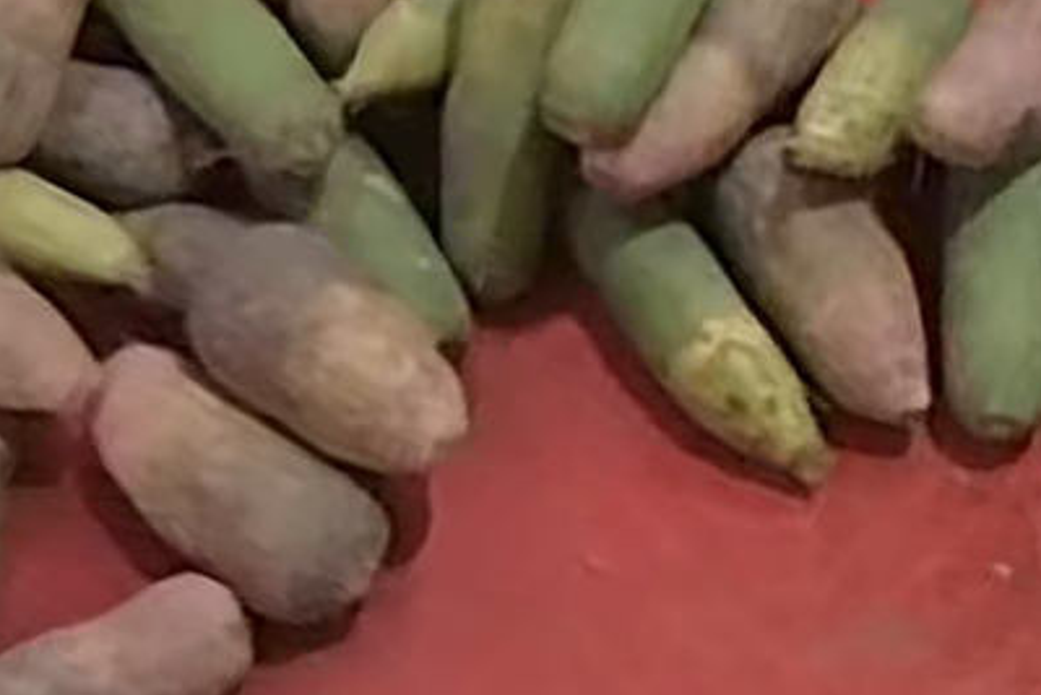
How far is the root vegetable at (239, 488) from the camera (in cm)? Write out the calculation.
Edge pixels: (93, 400), (371, 591)
True size ≈ 14.1 cm
Size in pixels = √((371 - 93)² + (591 - 400)²) = 337 px
Focal length ≈ 1820 px
Depth = focal length · true size / size in pixels = 1820 · 14.1 / 337 = 76.1 cm
